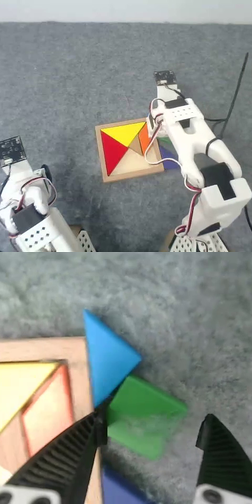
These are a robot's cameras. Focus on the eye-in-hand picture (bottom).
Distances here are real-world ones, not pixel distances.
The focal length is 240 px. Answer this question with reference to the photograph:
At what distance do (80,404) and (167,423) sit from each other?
4.7 centimetres

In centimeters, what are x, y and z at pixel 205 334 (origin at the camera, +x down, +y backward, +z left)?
(-2.2, -12.0, -4.0)

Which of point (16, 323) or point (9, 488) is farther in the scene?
point (16, 323)

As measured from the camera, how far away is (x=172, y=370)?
126 mm

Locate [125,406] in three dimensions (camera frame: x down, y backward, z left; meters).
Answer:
(0.015, -0.124, 0.000)

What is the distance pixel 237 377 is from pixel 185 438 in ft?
0.144

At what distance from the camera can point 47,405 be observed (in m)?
0.121

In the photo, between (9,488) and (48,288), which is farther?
(48,288)

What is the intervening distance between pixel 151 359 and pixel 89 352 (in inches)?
1.27

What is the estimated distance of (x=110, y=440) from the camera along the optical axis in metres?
0.140

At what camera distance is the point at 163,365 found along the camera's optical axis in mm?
125

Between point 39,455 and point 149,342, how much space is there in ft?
0.239

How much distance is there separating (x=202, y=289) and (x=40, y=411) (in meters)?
0.100

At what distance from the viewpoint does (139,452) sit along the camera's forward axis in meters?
0.131

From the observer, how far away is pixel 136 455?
0.143 metres

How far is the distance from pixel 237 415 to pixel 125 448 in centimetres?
6.5

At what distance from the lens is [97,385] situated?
0.119 metres

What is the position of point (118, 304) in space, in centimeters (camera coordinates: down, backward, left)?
(-3.6, -11.6, 0.3)

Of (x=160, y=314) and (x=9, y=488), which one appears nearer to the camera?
(x=9, y=488)

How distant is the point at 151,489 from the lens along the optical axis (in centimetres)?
14.9

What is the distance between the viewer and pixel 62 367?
4.54 inches
